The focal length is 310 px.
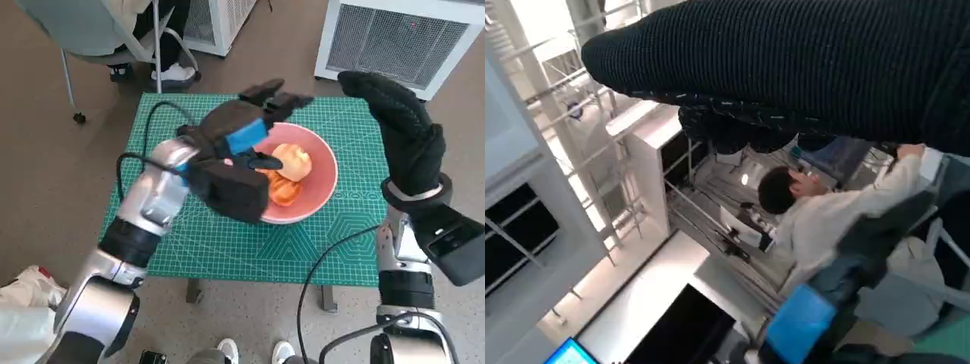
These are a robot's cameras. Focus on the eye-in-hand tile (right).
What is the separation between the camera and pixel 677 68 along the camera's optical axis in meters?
0.08

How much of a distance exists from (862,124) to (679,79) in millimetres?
46

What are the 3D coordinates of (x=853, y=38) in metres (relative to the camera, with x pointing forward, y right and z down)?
(0.062, 0.025, -0.028)

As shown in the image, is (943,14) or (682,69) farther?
(682,69)

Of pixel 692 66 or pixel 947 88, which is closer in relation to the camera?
pixel 947 88

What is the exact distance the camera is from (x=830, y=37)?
0.208ft

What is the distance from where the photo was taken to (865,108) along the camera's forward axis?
2.58 inches

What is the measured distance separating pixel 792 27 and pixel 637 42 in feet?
0.13

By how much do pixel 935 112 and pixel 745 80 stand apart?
4.0cm

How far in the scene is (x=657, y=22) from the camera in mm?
80

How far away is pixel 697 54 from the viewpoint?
76 mm

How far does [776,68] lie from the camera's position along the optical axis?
0.07m

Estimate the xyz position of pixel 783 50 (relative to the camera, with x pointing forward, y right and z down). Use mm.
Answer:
(68, 12, -29)

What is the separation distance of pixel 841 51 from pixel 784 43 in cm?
1.2

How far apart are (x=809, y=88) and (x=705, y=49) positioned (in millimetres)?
26

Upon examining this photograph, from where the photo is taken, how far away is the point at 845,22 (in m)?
0.06

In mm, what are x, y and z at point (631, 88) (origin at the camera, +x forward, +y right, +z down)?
(88, -27, -26)

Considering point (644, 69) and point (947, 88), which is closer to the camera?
point (947, 88)

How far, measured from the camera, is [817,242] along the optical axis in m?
1.07

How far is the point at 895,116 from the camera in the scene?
2.48 inches
